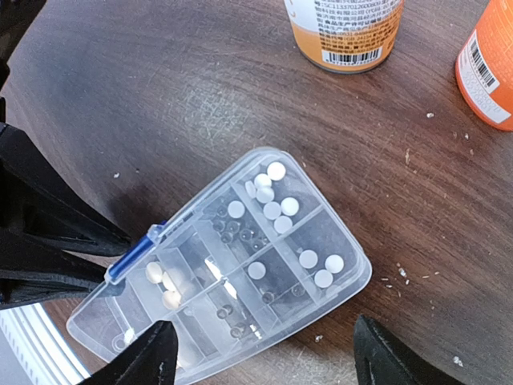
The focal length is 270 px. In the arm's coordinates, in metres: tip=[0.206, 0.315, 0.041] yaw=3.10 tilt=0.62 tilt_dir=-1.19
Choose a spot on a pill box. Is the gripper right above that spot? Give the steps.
Pill box: at (237, 293)
Where the gripper would land: (272, 326)
Error right in the picture ≈ -0.016 m
Error up in the picture ≈ 0.013 m
Picture right, in the arm's axes = (cos(yaw), sin(yaw)) = (cos(3.10), sin(3.10)) = (-0.999, 0.042)
Picture up, in the arm's axes = (-sin(yaw), cos(yaw)) = (-0.042, -0.999)
Move = error right × picture right + error up × picture up = -0.016 × (-0.999, 0.042) + 0.013 × (-0.042, -0.999) = (0.015, -0.014) m
Goal = tip + move = (0.206, 0.315) + (0.015, -0.014) = (0.221, 0.301) m
Distance to move = √(0.015² + (-0.014)²) = 0.021 m
Lined up (within 0.02 m)? 0.021 ≥ 0.02, so no
